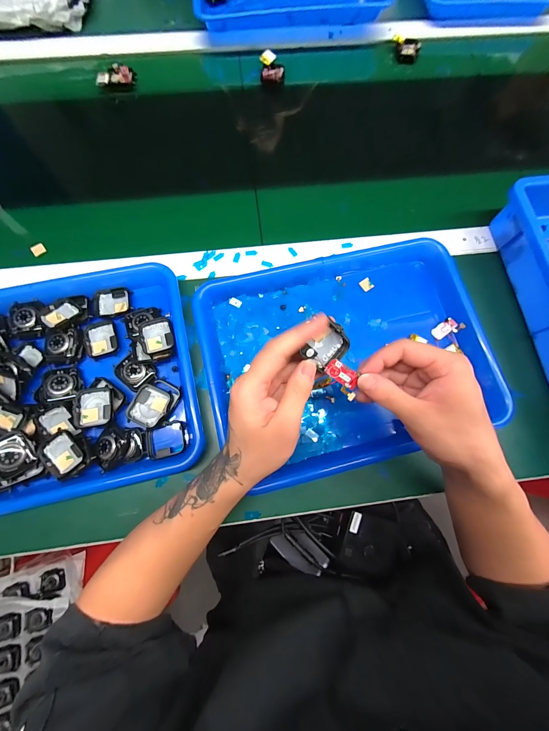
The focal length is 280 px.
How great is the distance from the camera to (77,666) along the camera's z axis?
0.216 meters

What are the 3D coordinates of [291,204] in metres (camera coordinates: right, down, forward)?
(0.053, -0.515, 0.884)

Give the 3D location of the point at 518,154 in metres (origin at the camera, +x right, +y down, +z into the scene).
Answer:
(0.824, -0.714, 0.933)

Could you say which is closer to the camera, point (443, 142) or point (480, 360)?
point (480, 360)

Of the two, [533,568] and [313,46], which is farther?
[313,46]

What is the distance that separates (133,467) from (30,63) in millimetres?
707

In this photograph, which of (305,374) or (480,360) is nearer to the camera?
(305,374)

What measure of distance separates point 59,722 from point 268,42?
33.66 inches

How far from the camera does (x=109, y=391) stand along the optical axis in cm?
31.2

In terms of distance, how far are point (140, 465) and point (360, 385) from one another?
25.0 centimetres

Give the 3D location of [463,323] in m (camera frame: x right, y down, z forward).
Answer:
(0.234, -0.052, 0.342)

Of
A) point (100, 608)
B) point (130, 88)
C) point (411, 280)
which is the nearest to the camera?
point (100, 608)

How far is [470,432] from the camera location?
0.206 m

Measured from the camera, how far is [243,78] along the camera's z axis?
459mm

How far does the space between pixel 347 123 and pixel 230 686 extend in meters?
1.817

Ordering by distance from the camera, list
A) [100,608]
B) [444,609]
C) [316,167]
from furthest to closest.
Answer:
[316,167] → [444,609] → [100,608]

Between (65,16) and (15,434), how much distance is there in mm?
662

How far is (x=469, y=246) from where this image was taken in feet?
1.287

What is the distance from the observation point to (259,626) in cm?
33.5

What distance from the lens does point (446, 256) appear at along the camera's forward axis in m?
0.354

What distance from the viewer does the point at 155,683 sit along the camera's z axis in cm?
21.6

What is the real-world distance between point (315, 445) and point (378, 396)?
12.2 cm

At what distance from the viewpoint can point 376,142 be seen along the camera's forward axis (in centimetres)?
131.2
